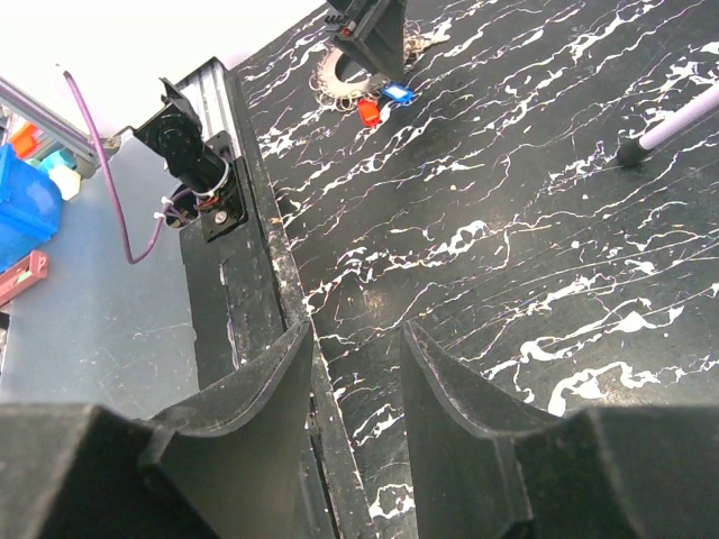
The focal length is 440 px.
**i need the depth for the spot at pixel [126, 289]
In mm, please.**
635 millimetres

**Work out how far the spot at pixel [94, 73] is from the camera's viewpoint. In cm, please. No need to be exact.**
76 centimetres

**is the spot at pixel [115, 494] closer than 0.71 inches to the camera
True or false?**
false

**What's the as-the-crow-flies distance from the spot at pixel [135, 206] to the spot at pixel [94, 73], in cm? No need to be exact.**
26 centimetres

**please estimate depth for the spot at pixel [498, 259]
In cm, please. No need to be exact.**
41 centimetres

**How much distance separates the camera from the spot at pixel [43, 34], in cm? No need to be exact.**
69 centimetres

